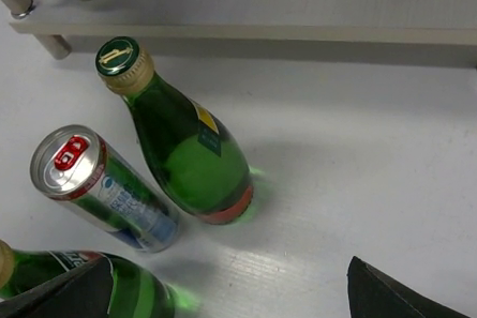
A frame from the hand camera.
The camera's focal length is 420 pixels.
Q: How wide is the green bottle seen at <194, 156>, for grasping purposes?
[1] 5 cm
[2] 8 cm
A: 1
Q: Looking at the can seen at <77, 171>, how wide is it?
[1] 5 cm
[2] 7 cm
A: 1
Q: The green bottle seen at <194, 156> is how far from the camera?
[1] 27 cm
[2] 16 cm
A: 1
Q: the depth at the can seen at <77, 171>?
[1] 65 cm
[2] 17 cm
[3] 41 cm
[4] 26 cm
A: 4
